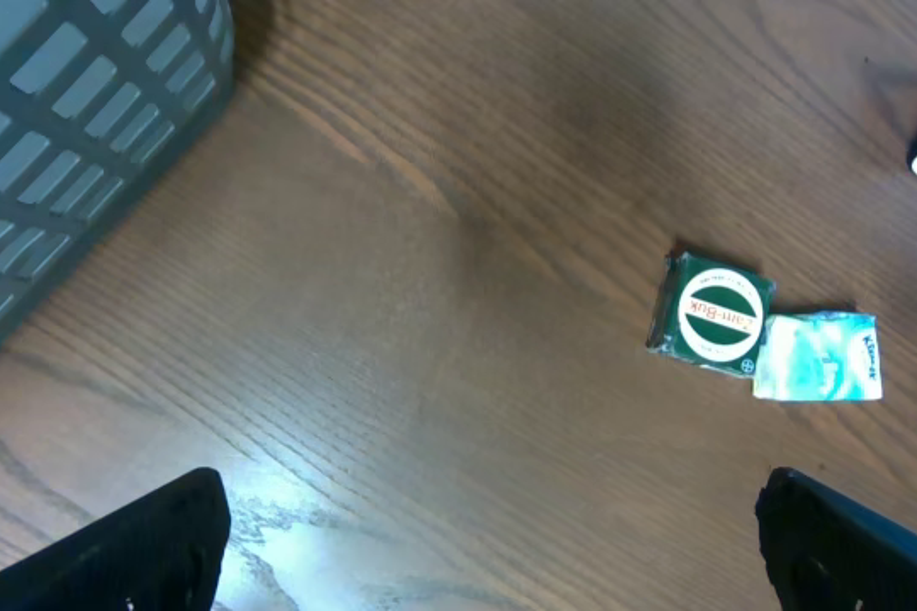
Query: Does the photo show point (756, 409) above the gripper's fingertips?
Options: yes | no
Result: yes
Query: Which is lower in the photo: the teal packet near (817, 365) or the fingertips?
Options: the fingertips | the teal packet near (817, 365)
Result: the fingertips
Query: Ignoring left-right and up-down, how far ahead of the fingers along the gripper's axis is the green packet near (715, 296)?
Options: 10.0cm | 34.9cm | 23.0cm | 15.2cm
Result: 23.0cm
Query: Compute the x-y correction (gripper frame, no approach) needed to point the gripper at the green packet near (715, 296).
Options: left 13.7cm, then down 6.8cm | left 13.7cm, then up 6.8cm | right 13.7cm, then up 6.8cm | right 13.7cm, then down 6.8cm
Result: right 13.7cm, then down 6.8cm
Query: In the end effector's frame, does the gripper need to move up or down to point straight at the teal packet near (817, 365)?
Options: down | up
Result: down
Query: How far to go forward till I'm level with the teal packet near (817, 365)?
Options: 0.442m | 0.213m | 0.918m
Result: 0.213m
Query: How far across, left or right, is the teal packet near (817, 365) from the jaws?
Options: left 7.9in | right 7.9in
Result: right 7.9in
